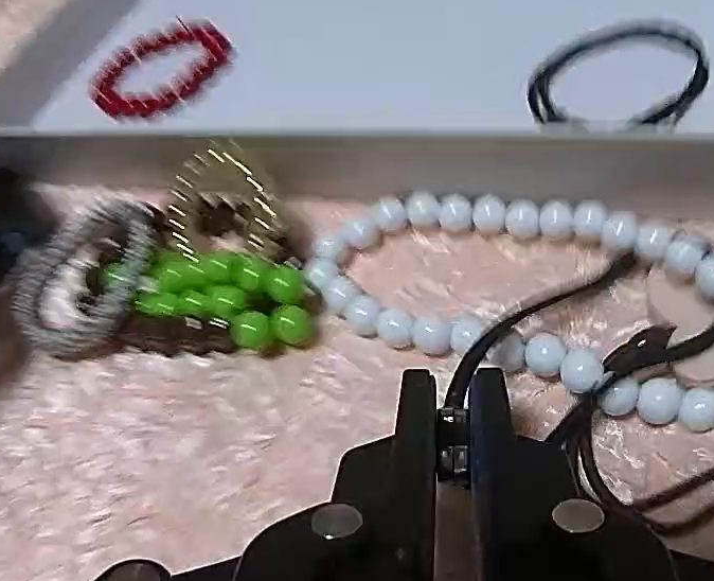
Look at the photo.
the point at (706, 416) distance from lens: 12 centimeters
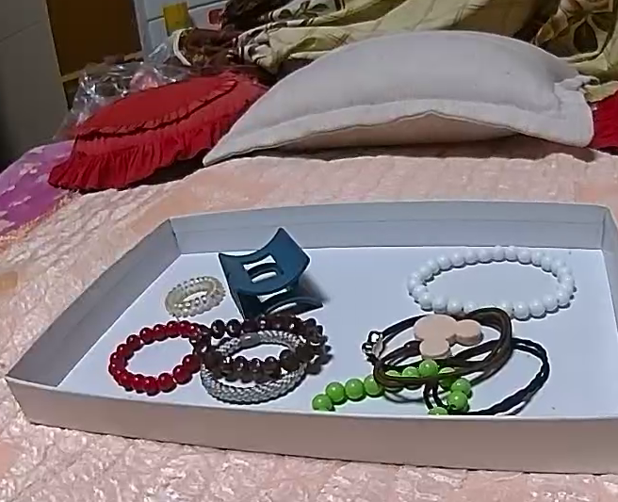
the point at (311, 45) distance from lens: 107 centimeters
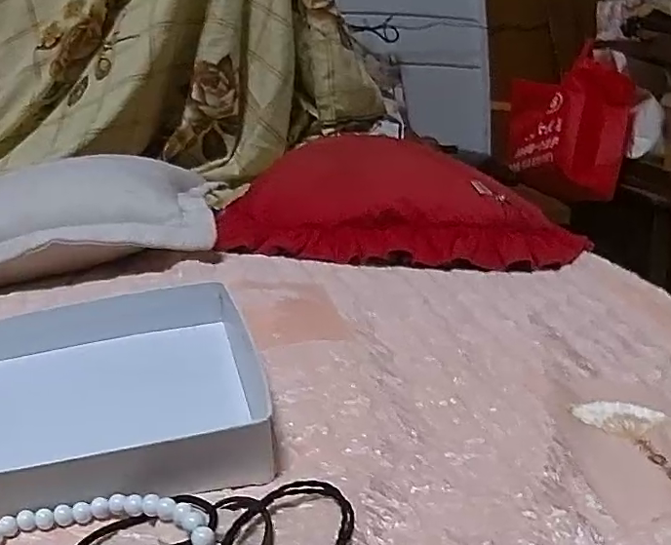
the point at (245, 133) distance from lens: 117 centimeters
